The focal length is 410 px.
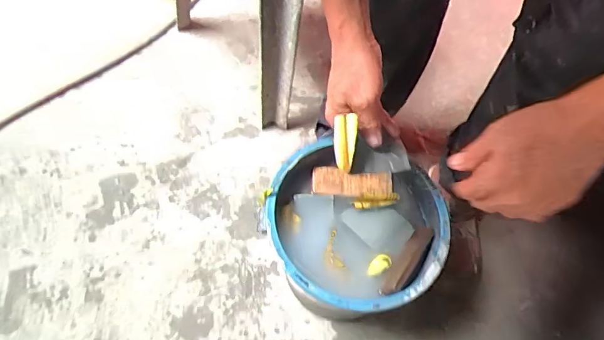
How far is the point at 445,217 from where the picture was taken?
0.613 meters

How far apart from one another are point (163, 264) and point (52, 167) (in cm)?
35.2

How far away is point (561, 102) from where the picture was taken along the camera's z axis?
0.334 m

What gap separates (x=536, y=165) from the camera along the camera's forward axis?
0.340 metres

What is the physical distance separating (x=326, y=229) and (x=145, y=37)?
77.2cm

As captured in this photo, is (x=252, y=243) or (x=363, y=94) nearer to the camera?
(x=363, y=94)

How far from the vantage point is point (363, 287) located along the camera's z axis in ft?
2.014

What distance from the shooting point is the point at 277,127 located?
0.986 meters

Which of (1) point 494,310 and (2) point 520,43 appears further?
(1) point 494,310

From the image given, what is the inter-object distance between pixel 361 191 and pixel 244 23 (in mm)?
749

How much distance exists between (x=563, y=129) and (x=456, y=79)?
32.94 inches

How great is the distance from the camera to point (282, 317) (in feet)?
2.488

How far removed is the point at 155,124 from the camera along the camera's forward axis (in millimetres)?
1021

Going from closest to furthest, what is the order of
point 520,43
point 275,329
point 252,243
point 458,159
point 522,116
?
point 522,116 < point 458,159 < point 520,43 < point 275,329 < point 252,243

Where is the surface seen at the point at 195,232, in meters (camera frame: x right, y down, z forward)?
(-0.220, 0.128, 0.850)

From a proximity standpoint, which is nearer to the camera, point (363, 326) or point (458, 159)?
point (458, 159)

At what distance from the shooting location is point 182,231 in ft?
2.802

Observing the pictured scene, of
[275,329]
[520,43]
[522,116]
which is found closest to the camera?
[522,116]

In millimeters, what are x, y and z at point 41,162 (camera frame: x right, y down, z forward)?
(-566, -17, 899)

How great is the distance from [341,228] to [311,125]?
43.1cm

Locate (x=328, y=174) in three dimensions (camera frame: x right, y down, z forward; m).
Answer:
(0.043, 0.007, 0.686)

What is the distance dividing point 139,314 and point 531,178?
0.696 metres

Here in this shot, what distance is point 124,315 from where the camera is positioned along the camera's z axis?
761 millimetres
